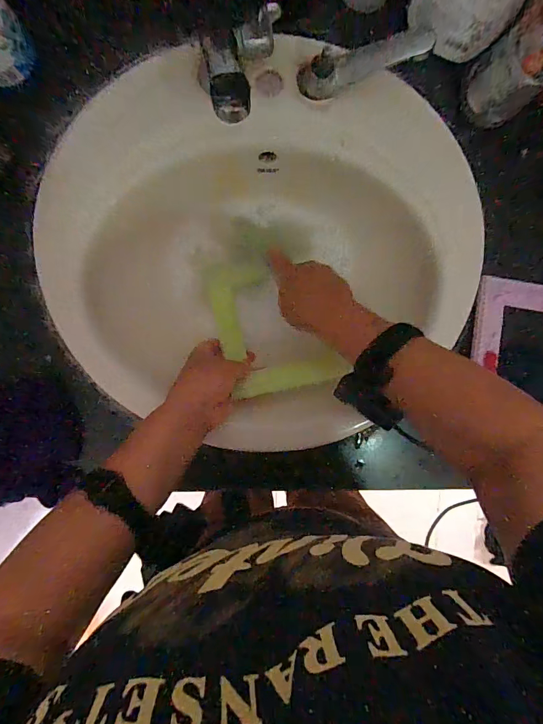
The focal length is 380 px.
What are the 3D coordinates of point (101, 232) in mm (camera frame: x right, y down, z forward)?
(-189, -144, 422)

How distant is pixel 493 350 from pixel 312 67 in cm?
36.5

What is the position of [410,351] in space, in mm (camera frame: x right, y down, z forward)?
(122, -9, 335)

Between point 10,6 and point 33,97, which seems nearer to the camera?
point 10,6

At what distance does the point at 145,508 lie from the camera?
0.340 meters

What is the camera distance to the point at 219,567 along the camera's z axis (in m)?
0.240

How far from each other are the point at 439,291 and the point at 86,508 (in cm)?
43.5

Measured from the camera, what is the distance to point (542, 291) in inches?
17.97

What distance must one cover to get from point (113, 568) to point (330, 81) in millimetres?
506

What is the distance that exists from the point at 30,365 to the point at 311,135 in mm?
432

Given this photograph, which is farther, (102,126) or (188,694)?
(102,126)

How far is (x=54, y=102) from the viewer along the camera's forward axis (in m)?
0.382

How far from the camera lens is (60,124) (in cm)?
39.3

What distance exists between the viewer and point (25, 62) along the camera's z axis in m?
0.359

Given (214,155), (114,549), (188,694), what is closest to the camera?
(188,694)

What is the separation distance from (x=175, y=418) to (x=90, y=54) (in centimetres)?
36.5

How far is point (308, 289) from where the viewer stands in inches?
17.59

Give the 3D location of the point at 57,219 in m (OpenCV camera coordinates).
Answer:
(-0.230, -0.153, 0.409)

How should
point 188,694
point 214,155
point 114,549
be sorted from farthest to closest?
point 214,155 → point 114,549 → point 188,694

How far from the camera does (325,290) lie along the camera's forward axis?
441mm

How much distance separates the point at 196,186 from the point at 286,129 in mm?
125

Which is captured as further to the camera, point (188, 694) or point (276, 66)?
point (276, 66)

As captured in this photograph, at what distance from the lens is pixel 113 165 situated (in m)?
0.411
